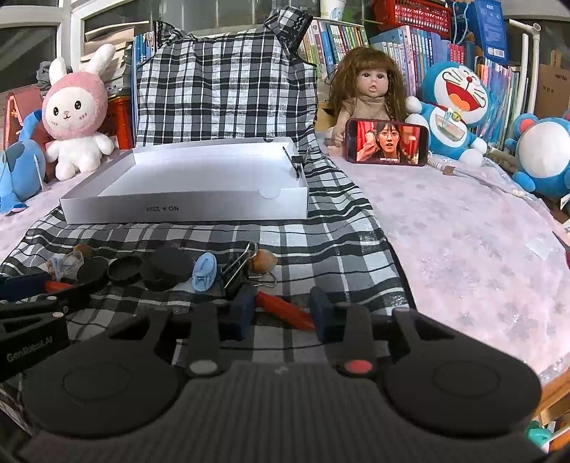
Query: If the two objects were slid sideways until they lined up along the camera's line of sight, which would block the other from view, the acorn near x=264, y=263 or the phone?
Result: the acorn
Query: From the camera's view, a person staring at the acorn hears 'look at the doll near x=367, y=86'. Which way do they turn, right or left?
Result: right
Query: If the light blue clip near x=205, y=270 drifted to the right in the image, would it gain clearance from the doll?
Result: no
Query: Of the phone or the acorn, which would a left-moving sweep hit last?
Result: the acorn
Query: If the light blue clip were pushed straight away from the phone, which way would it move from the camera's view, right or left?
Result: left
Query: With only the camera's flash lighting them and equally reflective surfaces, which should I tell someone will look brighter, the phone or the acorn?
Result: the acorn
